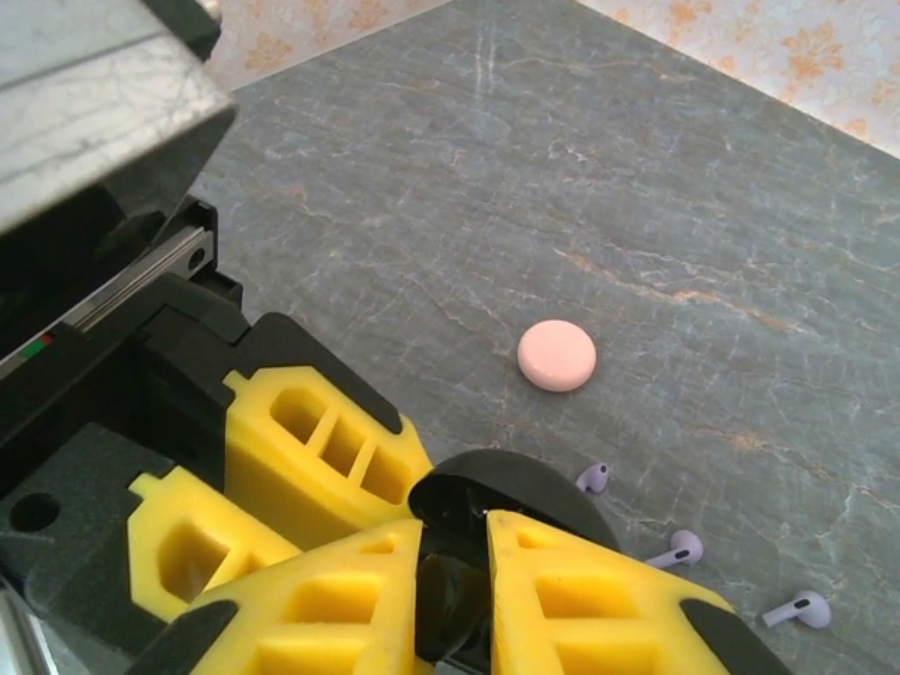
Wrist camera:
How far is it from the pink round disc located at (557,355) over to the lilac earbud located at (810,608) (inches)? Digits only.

7.2

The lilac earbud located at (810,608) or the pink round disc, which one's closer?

lilac earbud

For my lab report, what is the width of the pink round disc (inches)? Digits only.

1.9

